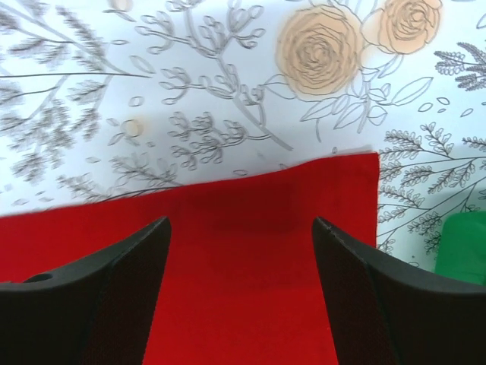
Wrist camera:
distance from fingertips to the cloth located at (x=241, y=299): 3 inches
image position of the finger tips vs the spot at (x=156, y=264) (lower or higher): higher
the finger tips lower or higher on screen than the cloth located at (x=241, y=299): higher
